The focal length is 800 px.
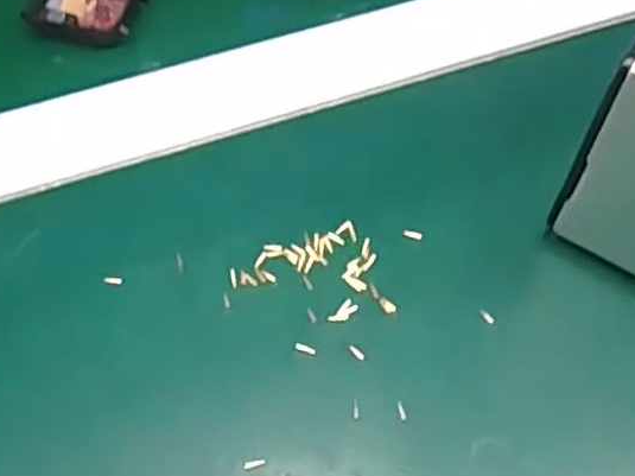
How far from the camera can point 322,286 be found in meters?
0.258

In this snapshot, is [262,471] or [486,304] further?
[486,304]

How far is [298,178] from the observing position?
0.282 metres

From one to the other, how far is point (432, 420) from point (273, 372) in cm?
4.9

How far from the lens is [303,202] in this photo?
0.277 meters

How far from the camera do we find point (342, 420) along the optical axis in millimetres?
234

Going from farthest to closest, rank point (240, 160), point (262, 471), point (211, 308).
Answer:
1. point (240, 160)
2. point (211, 308)
3. point (262, 471)

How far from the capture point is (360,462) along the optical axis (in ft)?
0.746

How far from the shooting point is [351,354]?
0.245m

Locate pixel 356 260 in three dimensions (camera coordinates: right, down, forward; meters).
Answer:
(0.013, 0.007, 0.264)

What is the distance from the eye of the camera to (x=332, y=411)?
23.5 centimetres

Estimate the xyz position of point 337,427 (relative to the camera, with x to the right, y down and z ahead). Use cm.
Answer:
(0.6, 5.5, 23.2)

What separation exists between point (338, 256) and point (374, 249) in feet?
0.040

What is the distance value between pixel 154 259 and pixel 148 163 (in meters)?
0.042

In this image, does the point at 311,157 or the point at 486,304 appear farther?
the point at 311,157

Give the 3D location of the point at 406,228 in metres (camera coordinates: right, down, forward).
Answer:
(0.030, -0.003, 0.272)

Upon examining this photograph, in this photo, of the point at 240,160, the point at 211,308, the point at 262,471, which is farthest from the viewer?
the point at 240,160

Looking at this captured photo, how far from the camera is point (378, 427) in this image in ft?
0.764

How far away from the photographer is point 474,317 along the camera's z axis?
253mm

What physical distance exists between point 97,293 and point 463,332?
4.59 inches

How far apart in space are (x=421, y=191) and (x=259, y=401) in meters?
0.096

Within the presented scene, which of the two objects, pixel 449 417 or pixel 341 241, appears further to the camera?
pixel 341 241
